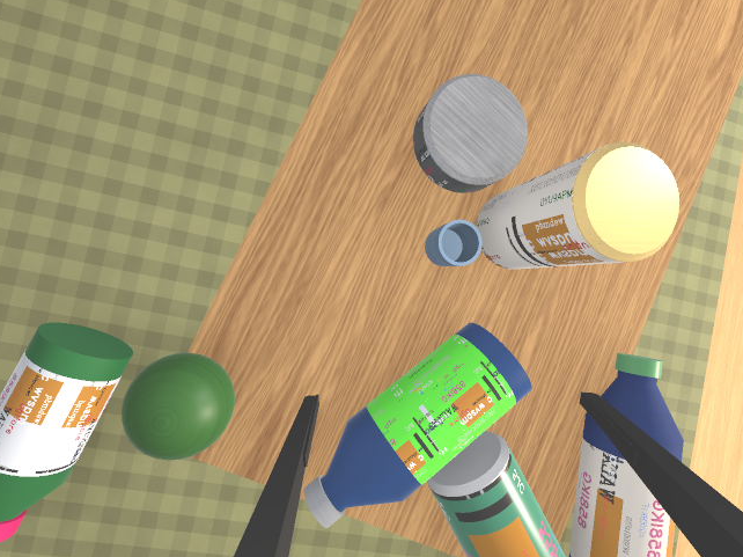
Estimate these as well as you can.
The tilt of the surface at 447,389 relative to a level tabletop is 34 degrees.
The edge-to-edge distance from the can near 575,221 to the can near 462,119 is 1 cm.
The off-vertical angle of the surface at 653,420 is 58 degrees.
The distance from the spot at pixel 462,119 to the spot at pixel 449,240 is 9 cm.
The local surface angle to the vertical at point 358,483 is 57 degrees.
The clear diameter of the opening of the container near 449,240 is 3 cm.
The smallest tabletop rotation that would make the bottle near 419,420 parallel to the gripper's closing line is 35 degrees.
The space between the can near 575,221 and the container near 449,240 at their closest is 1 cm.
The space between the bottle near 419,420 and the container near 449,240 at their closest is 4 cm.
